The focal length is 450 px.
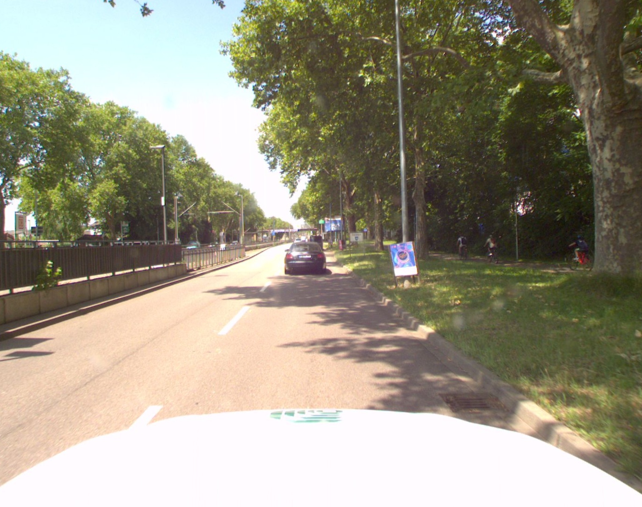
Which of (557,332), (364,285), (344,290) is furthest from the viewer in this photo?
(364,285)

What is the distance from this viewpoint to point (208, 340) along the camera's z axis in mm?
6620

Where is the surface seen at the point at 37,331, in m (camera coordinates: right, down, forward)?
(-4.65, 1.25, 7.20)

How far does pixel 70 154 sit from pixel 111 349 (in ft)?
155

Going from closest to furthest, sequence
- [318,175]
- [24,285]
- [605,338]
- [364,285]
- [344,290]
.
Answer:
[605,338]
[24,285]
[344,290]
[364,285]
[318,175]

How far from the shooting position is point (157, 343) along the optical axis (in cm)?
638

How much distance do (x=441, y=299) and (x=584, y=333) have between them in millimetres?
3431

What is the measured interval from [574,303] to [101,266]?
410 inches

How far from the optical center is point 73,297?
971 cm

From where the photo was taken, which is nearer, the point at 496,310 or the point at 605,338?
the point at 605,338

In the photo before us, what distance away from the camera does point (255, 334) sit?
23.7ft

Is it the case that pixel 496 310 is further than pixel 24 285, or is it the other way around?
pixel 24 285

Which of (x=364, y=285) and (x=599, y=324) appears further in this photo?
(x=364, y=285)

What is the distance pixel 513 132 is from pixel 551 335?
2475 centimetres

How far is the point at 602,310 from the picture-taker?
679 cm

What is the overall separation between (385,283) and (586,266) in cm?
533

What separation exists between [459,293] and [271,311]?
12.6 ft

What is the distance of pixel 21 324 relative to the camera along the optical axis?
7.20m

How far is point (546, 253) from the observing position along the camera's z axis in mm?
31463

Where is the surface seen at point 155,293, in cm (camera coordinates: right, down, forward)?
(-463, 109, 1235)

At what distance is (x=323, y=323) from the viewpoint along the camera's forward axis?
7.88 m

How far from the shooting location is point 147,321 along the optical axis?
826 cm

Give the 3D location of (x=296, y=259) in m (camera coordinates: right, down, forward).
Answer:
(-1.06, 0.26, 18.64)
